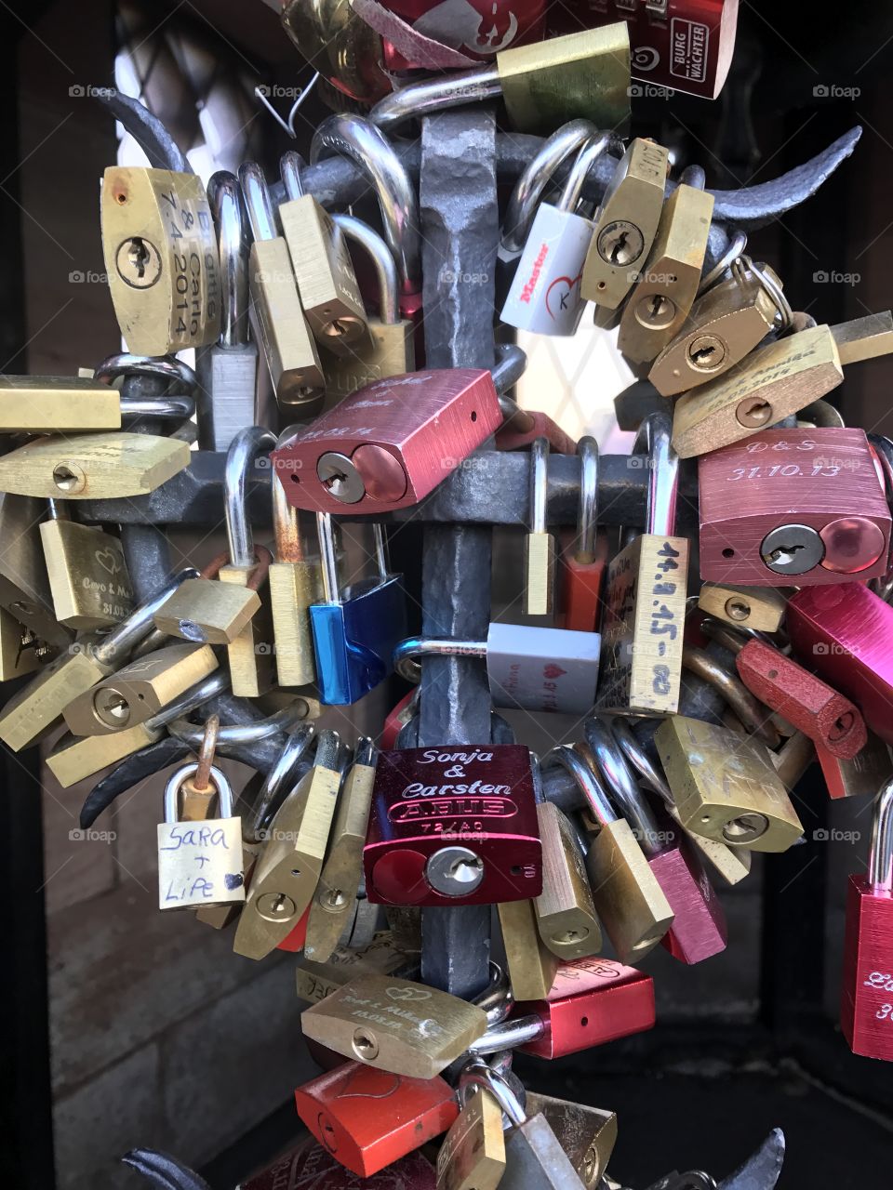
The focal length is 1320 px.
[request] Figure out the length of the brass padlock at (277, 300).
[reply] About 59 millimetres
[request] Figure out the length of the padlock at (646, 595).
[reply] About 68 millimetres
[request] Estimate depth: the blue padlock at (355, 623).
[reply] About 329 millimetres
